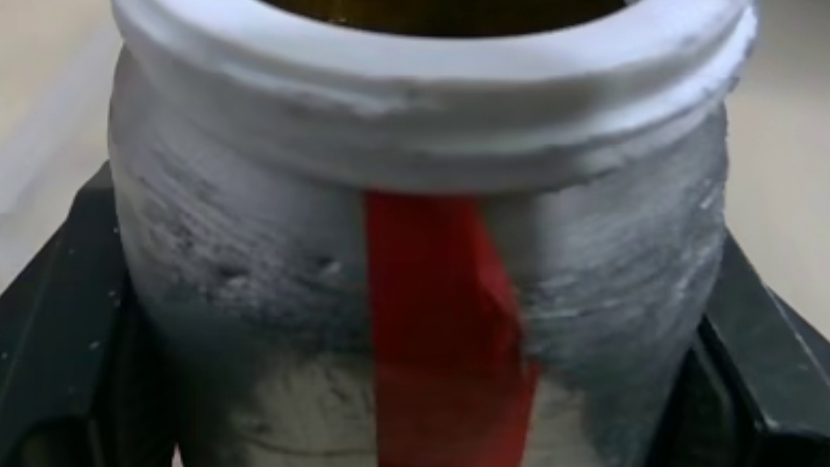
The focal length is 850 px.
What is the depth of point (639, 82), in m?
0.051
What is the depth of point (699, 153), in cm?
5.6
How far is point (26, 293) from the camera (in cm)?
6.6
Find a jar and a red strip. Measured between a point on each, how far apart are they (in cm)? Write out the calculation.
Jar: pixel (302, 158), depth ≈ 5.2 cm
Red strip: pixel (454, 377), depth ≈ 5.5 cm
Gap across the image ≈ 1.7 cm
Depth gap = 5.5 - 5.2 = 0.3 cm
Distance = √(gap across the image² + depth gap²) = √(1.7² + 0.3²) = 1.7 cm
